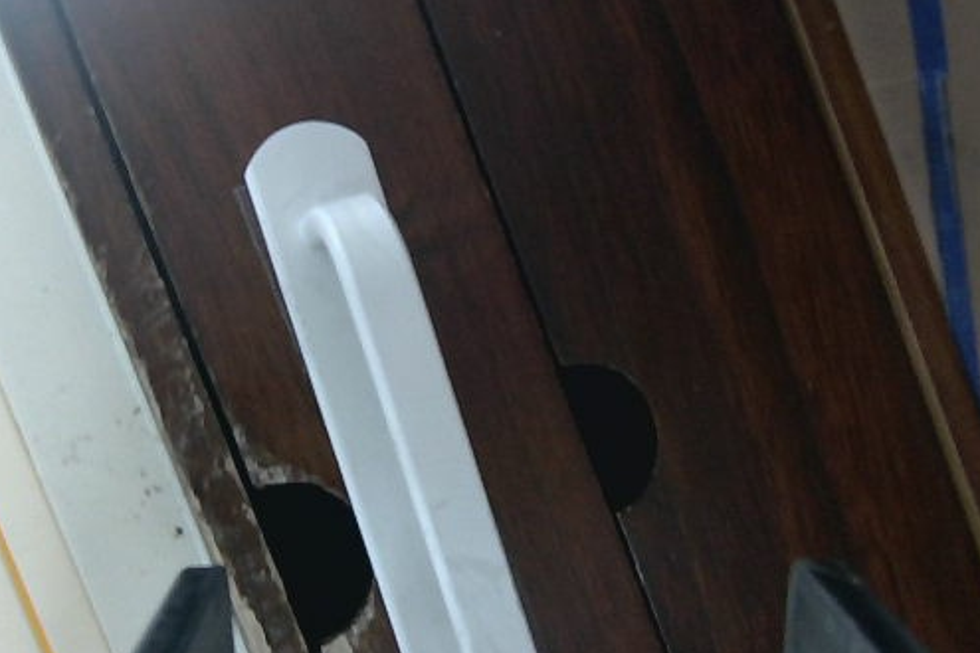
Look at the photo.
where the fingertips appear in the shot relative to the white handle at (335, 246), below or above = below
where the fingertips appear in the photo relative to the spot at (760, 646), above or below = above
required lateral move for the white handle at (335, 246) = left
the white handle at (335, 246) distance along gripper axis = 39 mm
